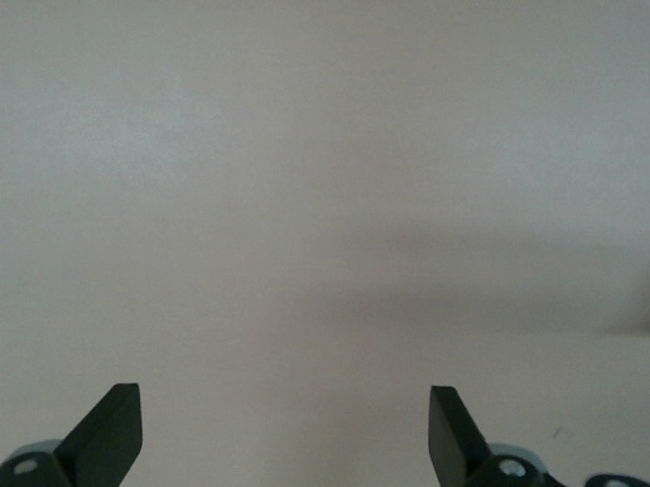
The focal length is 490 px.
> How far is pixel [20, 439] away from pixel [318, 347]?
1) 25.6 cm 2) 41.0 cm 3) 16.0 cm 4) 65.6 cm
2) 41.0 cm
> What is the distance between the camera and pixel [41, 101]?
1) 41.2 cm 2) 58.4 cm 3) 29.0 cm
2) 58.4 cm
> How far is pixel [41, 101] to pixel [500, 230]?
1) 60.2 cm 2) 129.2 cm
1) 60.2 cm
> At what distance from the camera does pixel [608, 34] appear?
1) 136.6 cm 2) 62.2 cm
2) 62.2 cm
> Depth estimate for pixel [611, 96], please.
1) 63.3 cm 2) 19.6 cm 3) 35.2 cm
1) 63.3 cm
